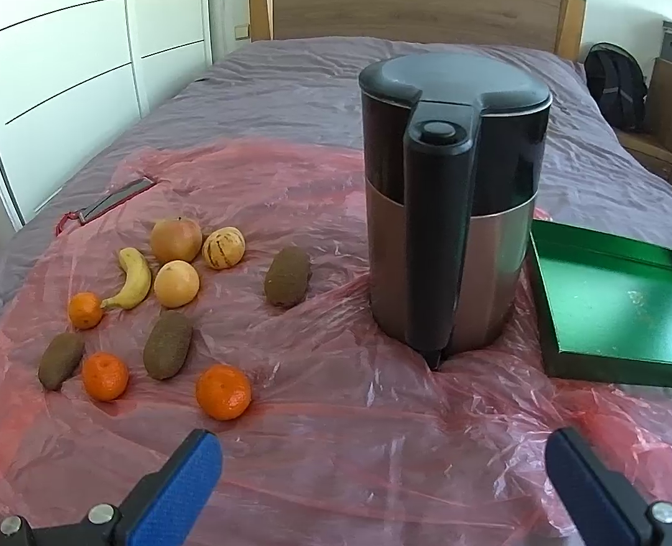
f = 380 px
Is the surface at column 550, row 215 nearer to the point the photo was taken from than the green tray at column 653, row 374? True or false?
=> false
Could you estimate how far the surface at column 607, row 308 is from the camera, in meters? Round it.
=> 0.34 m
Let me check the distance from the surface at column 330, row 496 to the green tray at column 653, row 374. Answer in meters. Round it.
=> 0.29 m
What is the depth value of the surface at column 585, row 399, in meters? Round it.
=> 0.24 m
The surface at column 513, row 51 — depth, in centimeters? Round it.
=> 123 cm
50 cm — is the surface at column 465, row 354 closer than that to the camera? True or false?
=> true
